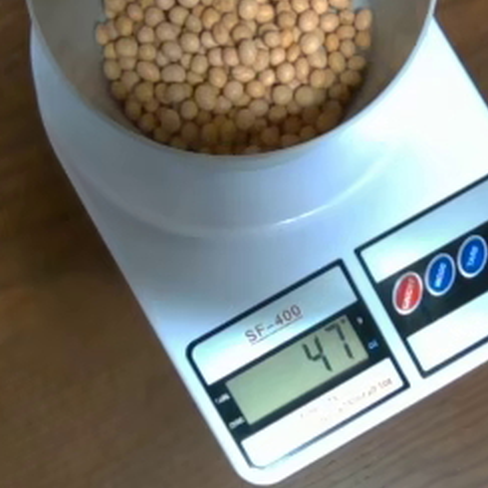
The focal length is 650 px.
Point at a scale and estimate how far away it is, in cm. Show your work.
Position in the image: (325, 311)
Endpoints: (125, 274), (470, 80)
Apparent size = √((470 - 125)² + (274 - 80)²) = 396 px
Physical size ≈ 15.1 cm
Distance from the camera = focal length · physical size / apparent size = 650 · 15.1 / 396 = 24.8 cm
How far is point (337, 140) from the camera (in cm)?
22.3
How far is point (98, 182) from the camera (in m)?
0.222
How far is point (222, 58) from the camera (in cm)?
21.6
